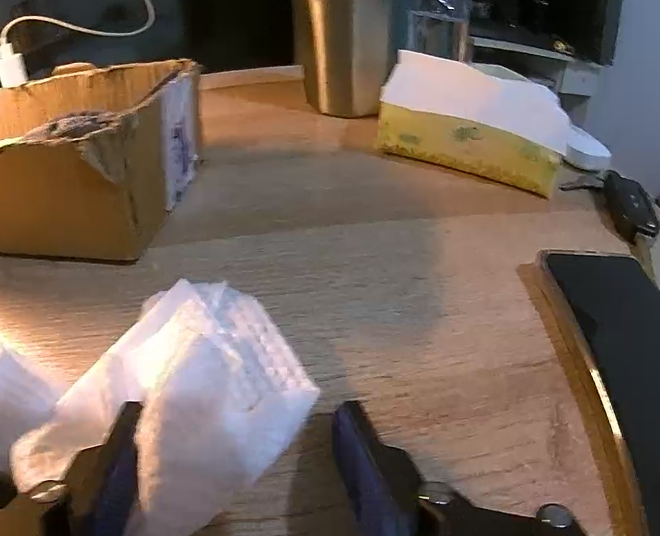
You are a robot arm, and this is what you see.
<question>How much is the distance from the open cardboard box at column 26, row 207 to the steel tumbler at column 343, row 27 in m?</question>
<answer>~0.249 m</answer>
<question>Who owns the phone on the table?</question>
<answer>The photo can't tell.</answer>
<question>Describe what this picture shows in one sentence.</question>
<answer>Two dark gripper jaws reach over a wooden table by a crumpled white tissue, with a cardboard box, a metal tumbler, a yellow tissue box, a car key and a phone around it.</answer>
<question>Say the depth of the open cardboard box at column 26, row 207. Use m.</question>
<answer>~0.156 m</answer>
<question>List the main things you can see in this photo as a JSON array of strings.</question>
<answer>["cardboard box", "metal tumbler", "yellow tissue box", "crumpled white tissue", "phone", "car key", "white cable", "wooden table", "gripper jaws"]</answer>
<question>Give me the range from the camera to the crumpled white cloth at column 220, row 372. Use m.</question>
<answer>~0.107 m</answer>
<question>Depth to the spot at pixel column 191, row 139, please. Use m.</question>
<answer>~0.231 m</answer>
